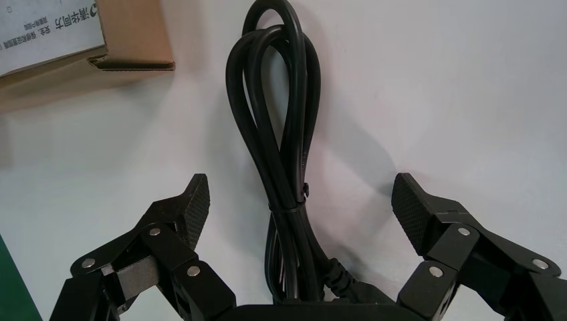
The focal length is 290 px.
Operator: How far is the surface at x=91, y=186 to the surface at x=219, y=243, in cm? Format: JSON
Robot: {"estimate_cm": 11.1}
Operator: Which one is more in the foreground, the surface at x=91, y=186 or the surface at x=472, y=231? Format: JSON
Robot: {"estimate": "surface at x=472, y=231"}
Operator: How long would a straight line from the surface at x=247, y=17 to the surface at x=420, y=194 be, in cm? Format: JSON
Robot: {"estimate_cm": 11.7}
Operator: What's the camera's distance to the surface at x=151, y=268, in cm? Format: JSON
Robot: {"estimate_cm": 10.3}
